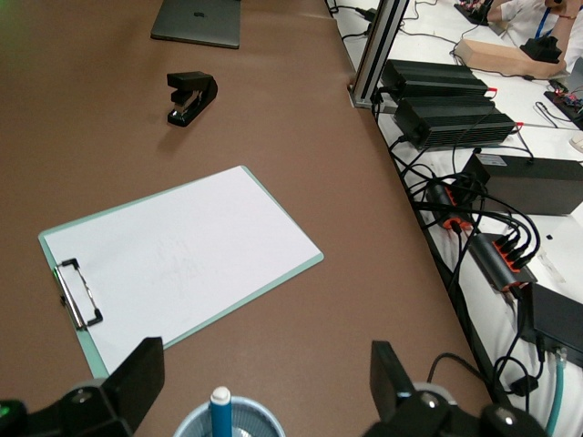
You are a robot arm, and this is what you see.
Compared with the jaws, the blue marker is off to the left.
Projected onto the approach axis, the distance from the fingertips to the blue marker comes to 8.2cm.
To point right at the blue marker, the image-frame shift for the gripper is down.
